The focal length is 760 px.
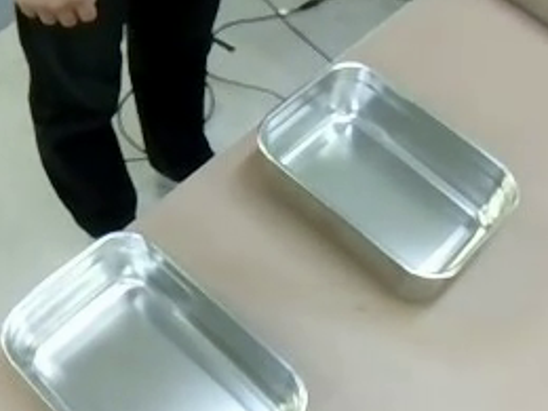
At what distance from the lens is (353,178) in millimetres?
620

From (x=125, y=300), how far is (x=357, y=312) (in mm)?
170

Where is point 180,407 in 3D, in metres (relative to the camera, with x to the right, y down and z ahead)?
(-0.063, 0.138, 0.508)

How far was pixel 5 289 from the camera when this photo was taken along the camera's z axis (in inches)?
58.98

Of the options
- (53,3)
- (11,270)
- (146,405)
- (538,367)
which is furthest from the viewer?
(11,270)

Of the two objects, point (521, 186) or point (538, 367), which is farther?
point (521, 186)

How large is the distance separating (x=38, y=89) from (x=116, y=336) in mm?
708

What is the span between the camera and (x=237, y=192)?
60.5 centimetres

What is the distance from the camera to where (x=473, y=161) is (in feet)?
1.94

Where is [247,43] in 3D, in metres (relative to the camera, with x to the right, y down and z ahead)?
(-0.061, -0.412, 1.916)

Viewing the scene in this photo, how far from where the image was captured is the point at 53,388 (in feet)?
1.64

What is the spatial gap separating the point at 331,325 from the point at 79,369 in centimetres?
18.5

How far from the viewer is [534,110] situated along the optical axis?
685 millimetres

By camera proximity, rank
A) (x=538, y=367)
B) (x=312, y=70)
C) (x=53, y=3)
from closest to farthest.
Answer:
(x=538, y=367) < (x=53, y=3) < (x=312, y=70)

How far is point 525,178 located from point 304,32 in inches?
54.38

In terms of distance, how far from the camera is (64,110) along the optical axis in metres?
1.16

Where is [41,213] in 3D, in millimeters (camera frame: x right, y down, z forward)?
(-502, 15, 1602)

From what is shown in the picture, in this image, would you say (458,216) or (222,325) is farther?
(458,216)

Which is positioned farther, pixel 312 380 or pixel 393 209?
pixel 393 209

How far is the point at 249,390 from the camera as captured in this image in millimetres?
515

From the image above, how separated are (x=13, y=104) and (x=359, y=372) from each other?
1449mm

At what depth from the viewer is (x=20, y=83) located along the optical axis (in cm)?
179.7

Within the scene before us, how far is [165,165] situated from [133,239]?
42.33 inches
